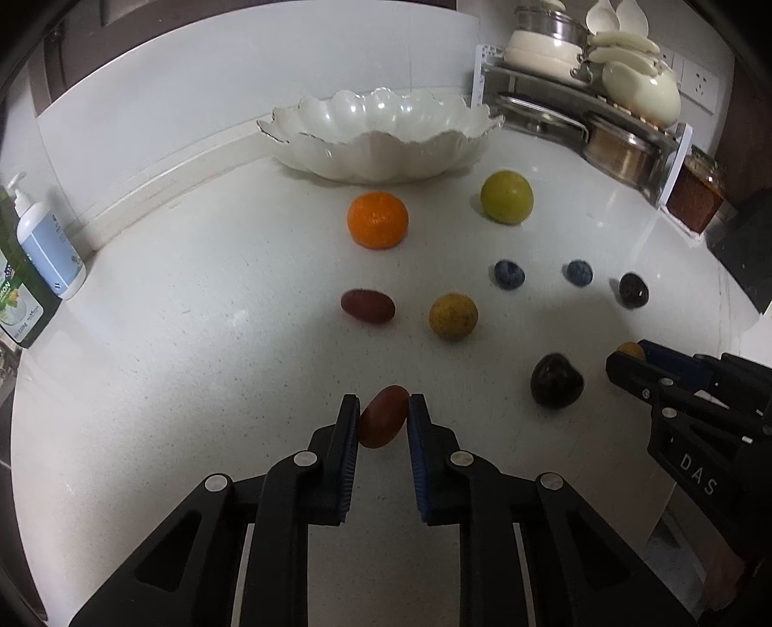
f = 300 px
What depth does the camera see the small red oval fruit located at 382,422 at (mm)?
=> ~105 mm
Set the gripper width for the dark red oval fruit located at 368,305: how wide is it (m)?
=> ~0.019 m
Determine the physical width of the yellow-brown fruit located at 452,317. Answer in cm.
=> ~2.7 cm
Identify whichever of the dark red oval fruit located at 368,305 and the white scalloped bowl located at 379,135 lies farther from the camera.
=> The white scalloped bowl
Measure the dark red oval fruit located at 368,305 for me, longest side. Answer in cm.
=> ~3.3 cm
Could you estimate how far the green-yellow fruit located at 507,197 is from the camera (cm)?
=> ~21.2 cm
